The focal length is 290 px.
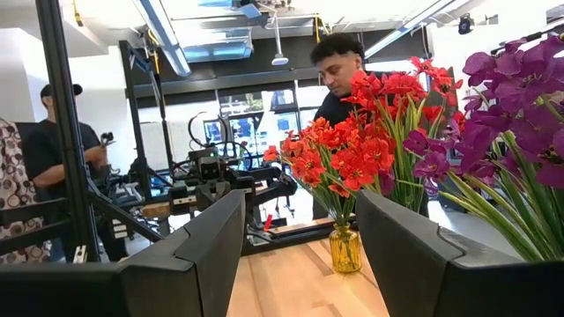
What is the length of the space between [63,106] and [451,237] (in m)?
0.796

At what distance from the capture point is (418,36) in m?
5.091

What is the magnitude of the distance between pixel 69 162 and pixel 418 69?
0.741 metres

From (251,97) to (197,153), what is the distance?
436.9 centimetres

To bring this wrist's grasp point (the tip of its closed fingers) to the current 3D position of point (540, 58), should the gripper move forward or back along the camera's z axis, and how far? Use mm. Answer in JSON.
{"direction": "forward", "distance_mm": 45}

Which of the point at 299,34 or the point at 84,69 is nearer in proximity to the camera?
the point at 84,69

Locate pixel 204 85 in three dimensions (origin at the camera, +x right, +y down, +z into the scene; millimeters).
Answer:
(-1282, -1179, 4822)

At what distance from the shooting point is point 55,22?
0.642 metres

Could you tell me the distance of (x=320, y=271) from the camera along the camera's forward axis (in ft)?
1.998

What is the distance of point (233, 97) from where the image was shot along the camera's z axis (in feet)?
16.063

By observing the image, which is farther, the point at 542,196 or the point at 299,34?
the point at 299,34

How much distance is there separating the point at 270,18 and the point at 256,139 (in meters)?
1.918

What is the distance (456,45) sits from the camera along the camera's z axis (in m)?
4.674

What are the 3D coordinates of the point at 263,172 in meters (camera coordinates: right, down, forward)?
(-0.046, 0.045, 0.784)

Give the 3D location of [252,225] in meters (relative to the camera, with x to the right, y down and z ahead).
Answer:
(-0.081, 0.200, 0.817)

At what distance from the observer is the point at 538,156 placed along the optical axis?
164 mm

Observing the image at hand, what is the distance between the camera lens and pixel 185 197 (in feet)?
2.035

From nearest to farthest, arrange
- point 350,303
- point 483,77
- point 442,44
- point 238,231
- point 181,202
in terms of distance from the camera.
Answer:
point 238,231 < point 483,77 < point 350,303 < point 181,202 < point 442,44

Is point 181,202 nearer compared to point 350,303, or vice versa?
point 350,303

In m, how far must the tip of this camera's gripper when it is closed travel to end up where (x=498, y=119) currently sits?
0.157

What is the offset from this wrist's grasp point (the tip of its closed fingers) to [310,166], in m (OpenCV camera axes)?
(0.041, 0.001, 0.391)

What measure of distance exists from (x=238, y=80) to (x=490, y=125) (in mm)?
4970

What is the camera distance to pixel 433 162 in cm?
24.4

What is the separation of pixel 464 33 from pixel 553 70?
18.451 ft

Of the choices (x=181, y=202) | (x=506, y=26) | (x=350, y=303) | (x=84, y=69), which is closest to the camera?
(x=350, y=303)

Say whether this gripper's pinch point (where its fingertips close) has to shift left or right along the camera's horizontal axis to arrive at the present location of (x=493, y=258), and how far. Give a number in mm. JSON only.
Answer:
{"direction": "right", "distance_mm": 33}

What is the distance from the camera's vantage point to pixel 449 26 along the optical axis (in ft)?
15.612
